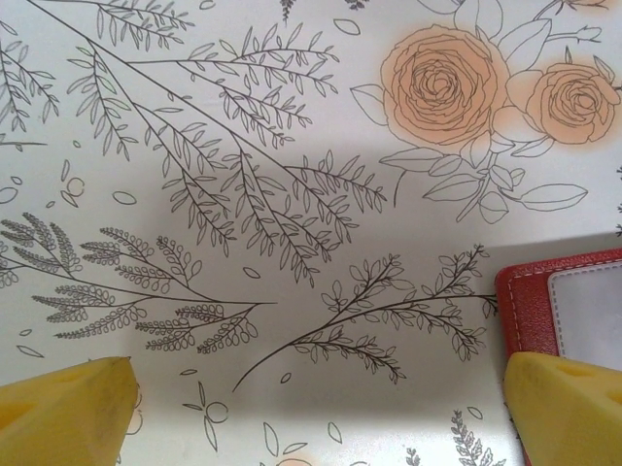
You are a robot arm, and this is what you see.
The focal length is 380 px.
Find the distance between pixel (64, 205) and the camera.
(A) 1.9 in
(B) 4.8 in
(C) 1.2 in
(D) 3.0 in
(B) 4.8 in
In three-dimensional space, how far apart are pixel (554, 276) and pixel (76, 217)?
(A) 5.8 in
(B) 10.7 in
(A) 5.8 in
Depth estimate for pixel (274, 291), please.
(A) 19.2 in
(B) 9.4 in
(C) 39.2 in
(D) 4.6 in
(D) 4.6 in
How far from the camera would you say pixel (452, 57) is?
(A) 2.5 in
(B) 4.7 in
(B) 4.7 in
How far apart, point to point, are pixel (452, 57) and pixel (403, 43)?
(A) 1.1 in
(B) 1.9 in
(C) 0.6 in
(C) 0.6 in
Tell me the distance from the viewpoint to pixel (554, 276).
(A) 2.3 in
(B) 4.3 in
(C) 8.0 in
(B) 4.3 in
